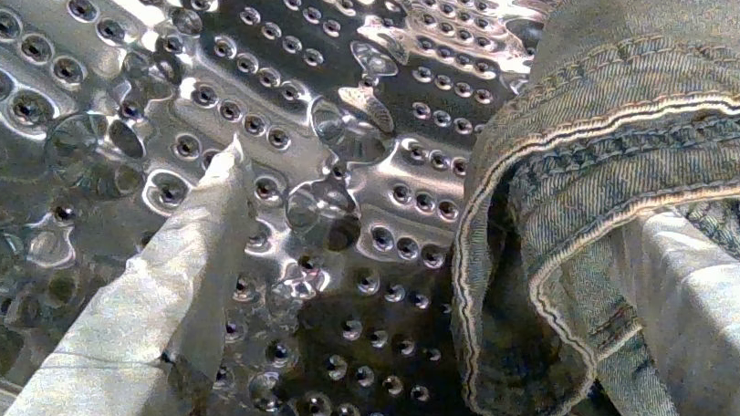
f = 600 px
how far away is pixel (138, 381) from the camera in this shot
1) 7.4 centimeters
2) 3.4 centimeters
1)
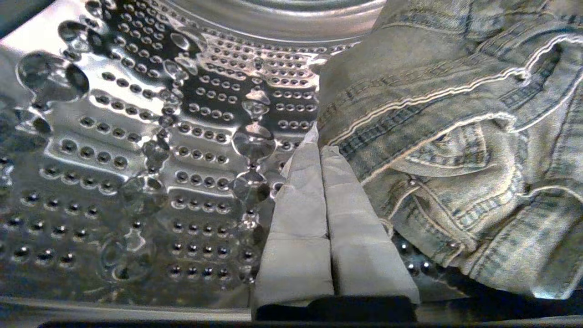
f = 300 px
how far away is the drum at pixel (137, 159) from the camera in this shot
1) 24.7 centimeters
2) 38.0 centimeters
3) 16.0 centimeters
1)
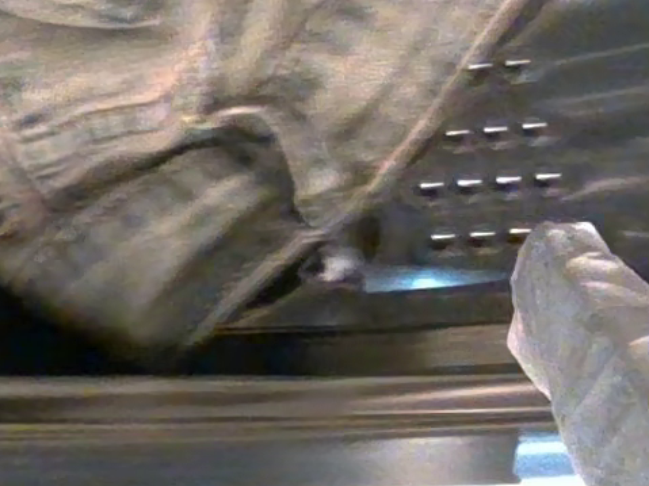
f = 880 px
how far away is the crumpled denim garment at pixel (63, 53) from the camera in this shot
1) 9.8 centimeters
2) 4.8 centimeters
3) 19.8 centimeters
3)
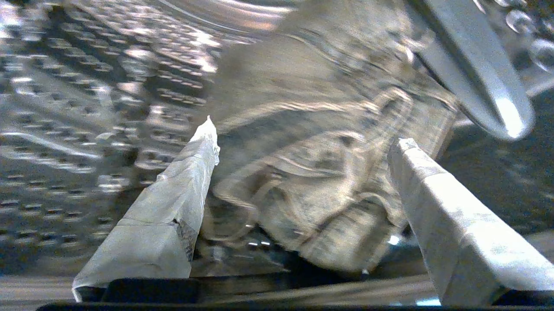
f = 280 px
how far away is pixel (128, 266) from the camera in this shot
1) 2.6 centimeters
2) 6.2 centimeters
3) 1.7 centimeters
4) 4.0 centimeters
2)
